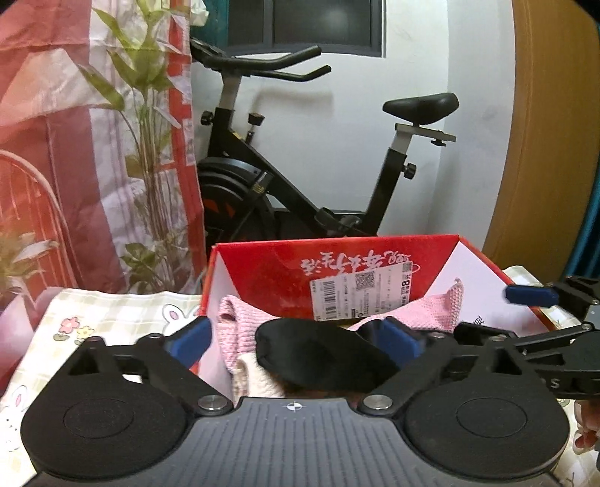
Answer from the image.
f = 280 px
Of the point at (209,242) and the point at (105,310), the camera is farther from the point at (209,242).
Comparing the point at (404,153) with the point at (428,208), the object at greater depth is the point at (428,208).
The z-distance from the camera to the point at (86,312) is 35.0 cm.
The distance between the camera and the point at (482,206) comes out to 71.7 cm.
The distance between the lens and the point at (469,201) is 80.6 cm.
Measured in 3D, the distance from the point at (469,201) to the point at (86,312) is 106.5 cm.
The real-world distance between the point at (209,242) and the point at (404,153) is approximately 77.7 cm.
